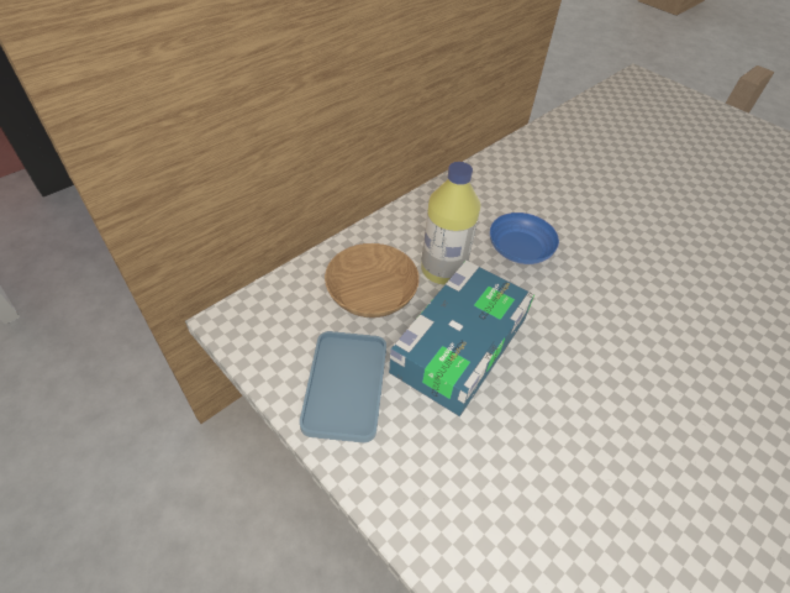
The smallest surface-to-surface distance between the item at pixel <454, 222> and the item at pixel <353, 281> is 2.0 cm.
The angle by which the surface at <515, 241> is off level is 0 deg.
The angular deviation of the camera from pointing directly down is 40 deg.
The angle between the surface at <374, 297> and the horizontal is 0 deg.
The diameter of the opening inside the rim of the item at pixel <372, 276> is 12.6 cm.
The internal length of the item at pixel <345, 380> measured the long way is 13.7 cm.
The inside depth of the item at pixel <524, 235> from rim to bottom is 2.4 cm.
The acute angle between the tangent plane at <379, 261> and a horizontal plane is 53 deg.
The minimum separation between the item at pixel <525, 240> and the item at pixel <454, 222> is 4.3 cm.
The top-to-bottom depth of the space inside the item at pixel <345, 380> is 0.9 cm.
